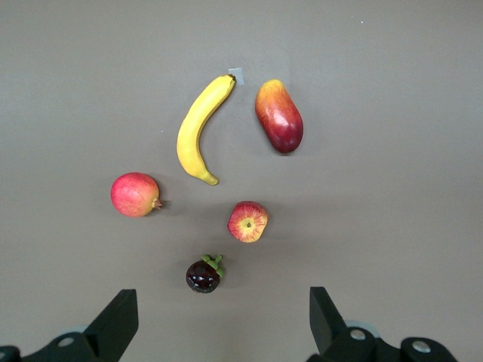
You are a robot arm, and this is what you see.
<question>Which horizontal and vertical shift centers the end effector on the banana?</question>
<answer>Left by 3.4cm, up by 18.4cm</answer>
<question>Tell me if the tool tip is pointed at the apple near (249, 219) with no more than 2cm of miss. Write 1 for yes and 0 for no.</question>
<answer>0</answer>
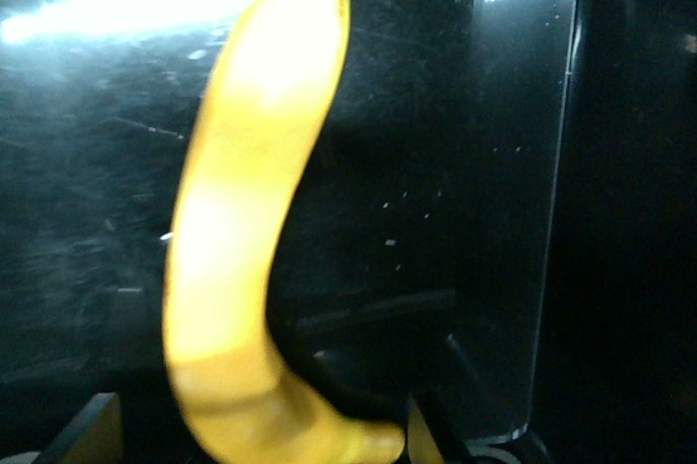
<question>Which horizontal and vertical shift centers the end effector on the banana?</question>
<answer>Left by 0.5cm, down by 0.5cm</answer>
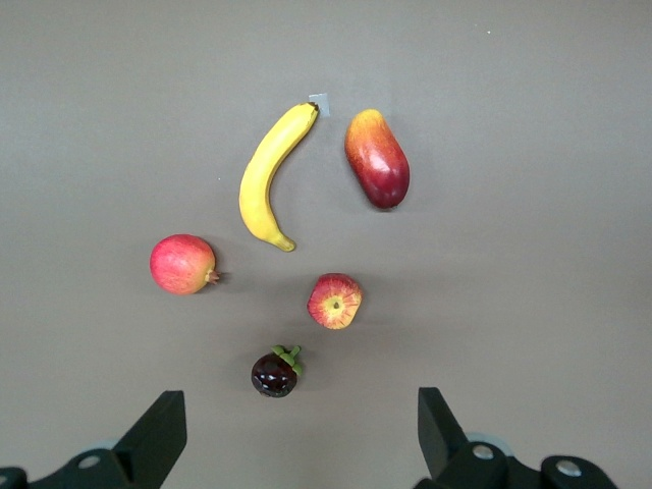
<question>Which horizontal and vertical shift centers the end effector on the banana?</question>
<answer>Left by 3.0cm, up by 18.7cm</answer>
